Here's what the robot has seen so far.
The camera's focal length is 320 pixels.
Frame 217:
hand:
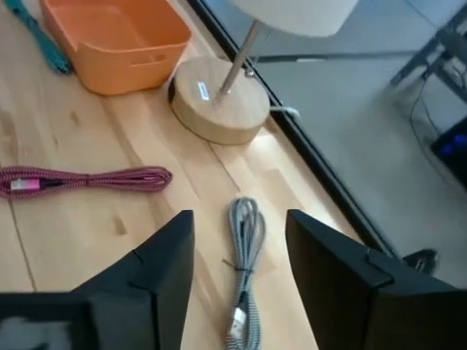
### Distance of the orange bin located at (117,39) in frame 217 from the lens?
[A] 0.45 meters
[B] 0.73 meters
A

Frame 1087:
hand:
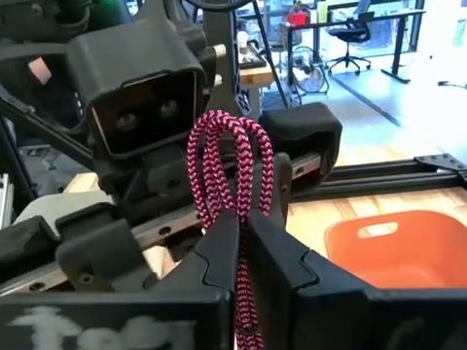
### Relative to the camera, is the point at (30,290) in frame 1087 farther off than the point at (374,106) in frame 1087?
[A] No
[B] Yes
A

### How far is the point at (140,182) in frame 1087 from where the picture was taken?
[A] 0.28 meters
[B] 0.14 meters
B

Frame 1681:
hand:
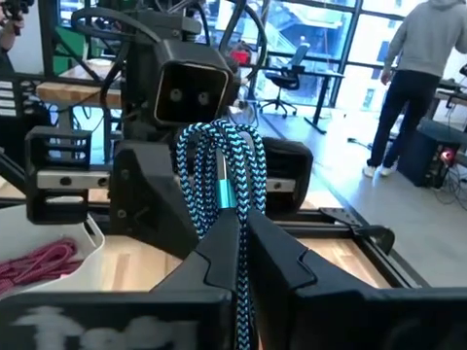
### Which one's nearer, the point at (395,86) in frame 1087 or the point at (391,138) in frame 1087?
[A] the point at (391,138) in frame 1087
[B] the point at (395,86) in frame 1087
A

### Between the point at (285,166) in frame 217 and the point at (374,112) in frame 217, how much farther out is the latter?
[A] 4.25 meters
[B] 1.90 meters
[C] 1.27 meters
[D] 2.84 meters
B

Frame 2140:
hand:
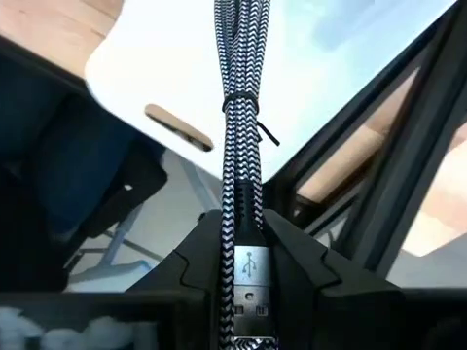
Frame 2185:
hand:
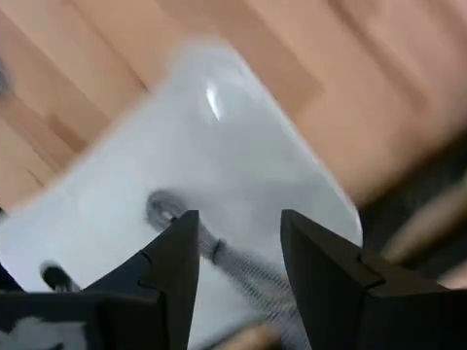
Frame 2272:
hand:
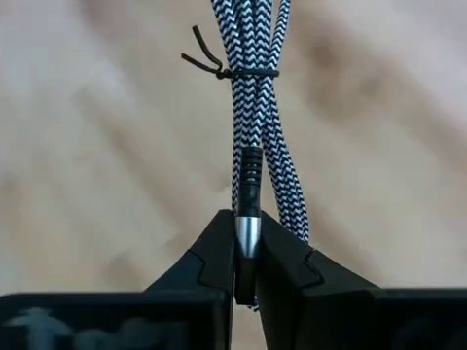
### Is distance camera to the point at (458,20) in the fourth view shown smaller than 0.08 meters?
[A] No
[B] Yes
A

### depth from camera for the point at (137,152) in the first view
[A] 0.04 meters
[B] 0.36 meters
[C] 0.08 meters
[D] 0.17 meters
B

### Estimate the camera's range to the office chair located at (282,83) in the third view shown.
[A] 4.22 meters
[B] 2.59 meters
A

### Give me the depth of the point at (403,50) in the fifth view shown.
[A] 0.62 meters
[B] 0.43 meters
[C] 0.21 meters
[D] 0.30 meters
C

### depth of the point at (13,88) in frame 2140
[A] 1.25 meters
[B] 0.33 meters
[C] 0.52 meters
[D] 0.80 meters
C

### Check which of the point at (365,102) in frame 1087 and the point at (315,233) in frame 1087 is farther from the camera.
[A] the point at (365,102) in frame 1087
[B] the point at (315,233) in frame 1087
A

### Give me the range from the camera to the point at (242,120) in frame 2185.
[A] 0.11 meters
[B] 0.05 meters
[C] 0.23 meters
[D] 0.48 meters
C

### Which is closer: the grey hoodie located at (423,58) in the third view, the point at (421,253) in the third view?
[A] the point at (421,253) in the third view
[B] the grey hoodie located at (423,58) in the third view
A

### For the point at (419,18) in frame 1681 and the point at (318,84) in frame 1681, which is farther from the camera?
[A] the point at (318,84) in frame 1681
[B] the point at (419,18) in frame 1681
A

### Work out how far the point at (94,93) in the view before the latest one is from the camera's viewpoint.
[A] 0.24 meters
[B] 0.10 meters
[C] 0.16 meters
A

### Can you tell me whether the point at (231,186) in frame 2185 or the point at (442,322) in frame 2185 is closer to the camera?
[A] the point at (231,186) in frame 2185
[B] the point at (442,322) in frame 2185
B

